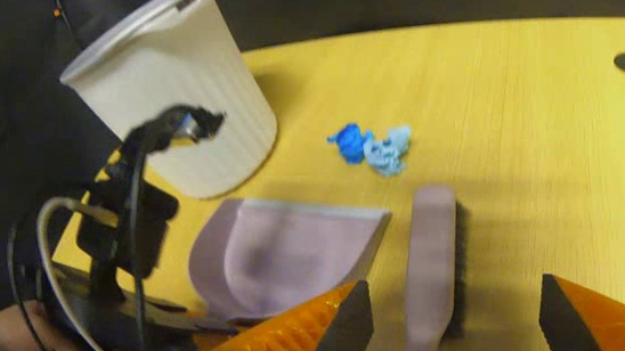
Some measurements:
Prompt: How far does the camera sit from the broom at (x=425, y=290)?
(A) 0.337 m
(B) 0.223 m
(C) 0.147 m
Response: B

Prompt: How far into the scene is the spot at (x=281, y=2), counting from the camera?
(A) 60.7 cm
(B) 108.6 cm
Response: A

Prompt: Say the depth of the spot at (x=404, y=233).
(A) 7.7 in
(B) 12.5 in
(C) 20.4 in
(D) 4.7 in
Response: B

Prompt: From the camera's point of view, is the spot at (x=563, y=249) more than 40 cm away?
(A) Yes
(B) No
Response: B

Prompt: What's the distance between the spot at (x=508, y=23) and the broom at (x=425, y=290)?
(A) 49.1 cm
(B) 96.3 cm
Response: A

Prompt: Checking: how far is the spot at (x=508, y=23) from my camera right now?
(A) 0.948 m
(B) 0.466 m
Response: B

